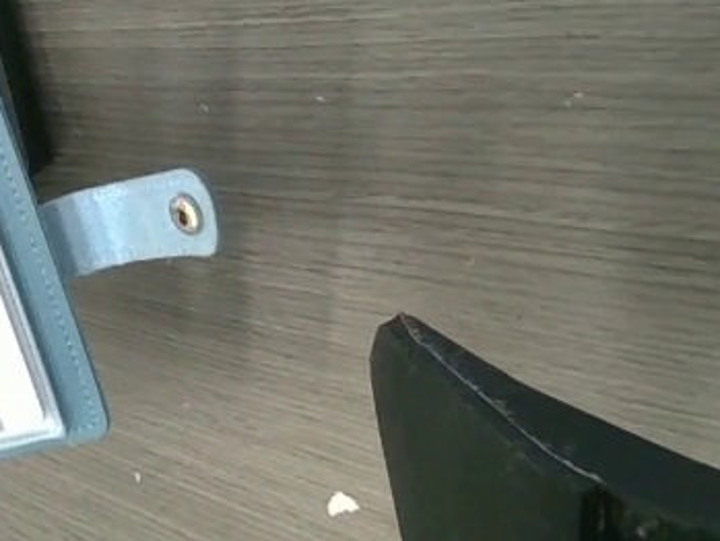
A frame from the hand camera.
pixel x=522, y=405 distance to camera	4 inches
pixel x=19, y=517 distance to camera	14 inches
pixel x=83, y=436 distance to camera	9 inches
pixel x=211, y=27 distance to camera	11 inches
